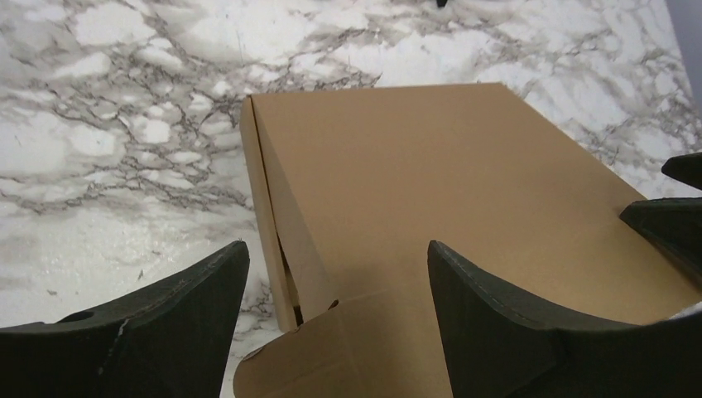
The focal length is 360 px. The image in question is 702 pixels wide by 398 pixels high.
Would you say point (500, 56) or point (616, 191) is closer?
point (616, 191)

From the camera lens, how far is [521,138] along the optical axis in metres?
0.287

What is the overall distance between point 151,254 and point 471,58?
404 millimetres

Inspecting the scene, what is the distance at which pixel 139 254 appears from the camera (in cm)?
27.6

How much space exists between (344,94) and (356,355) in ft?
0.666

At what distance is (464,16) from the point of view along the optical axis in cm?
44.7

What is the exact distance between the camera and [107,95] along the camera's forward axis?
0.288 meters

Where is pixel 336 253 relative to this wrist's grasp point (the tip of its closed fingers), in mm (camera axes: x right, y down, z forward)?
(-2, 7, 33)

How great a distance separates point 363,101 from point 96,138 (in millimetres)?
212

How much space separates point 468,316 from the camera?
0.320 feet

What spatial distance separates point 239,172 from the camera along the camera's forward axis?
1.033 feet

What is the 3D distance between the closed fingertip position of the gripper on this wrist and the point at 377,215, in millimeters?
60

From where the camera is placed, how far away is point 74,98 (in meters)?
0.280

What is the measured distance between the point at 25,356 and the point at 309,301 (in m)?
0.157

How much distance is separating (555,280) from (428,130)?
135 millimetres

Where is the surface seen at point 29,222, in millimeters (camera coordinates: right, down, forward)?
(-234, 14, 256)

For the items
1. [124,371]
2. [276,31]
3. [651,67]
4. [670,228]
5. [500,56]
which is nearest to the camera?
[124,371]

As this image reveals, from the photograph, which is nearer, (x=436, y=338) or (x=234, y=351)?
(x=436, y=338)

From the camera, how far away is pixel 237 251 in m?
0.133

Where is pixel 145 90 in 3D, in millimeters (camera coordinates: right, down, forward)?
(-176, -95, 299)

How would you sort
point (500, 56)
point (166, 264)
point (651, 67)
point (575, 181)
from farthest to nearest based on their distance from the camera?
point (651, 67) → point (500, 56) → point (166, 264) → point (575, 181)

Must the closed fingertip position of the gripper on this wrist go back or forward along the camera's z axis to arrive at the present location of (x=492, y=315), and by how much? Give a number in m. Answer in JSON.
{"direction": "back", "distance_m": 0.068}

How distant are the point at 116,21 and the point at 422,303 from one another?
33.6 cm

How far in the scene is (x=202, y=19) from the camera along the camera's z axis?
12.90 inches

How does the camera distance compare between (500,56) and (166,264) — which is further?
(500,56)

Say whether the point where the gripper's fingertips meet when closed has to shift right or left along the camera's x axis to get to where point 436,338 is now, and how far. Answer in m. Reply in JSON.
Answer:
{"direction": "right", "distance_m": 0.044}

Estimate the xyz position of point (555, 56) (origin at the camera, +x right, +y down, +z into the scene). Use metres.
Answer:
(0.281, -0.204, 0.495)
